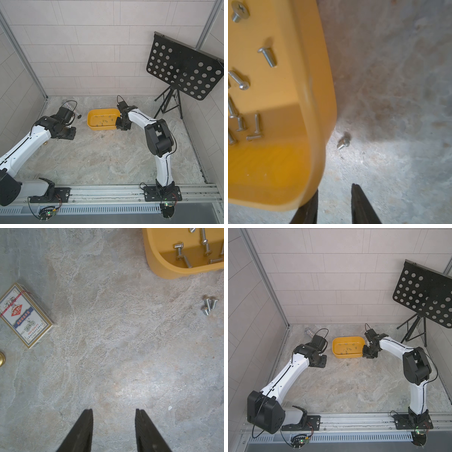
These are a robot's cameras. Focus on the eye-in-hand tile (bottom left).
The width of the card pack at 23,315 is 0.059 m.
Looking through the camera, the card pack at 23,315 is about 0.218 m away.
